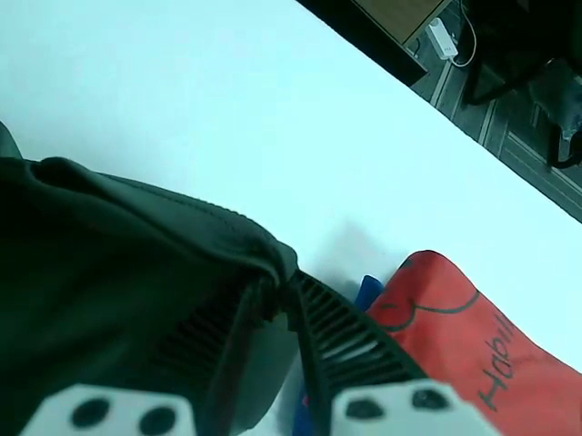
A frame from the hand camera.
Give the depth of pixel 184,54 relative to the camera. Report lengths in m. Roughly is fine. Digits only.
0.30

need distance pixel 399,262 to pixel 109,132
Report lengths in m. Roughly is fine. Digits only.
0.22

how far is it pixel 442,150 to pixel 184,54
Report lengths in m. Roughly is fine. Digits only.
0.23

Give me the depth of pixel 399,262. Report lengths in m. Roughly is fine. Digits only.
0.31

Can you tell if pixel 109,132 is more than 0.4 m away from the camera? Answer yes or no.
no

